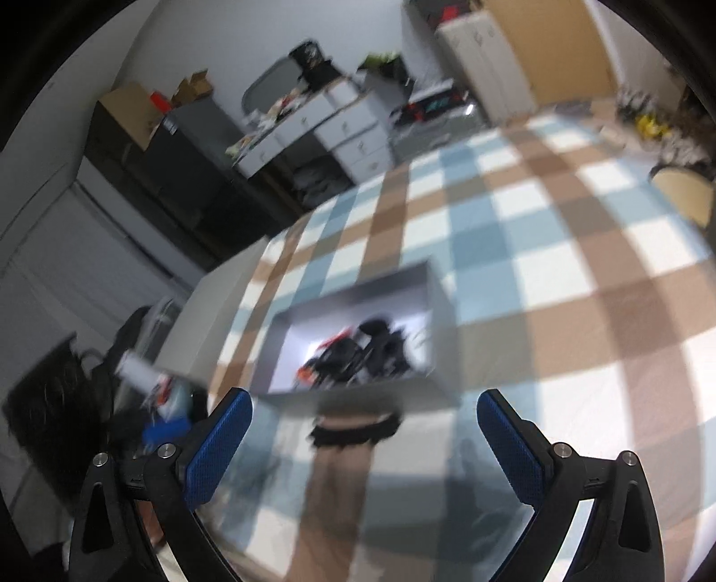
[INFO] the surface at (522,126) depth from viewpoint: 363 millimeters
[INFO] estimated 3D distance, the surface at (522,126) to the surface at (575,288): 389 millimeters
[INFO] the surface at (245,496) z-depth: 238 millimeters
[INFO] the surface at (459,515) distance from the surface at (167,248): 3231 millimeters
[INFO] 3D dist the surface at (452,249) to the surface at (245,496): 365 millimeters
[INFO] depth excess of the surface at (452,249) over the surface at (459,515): 153 millimeters
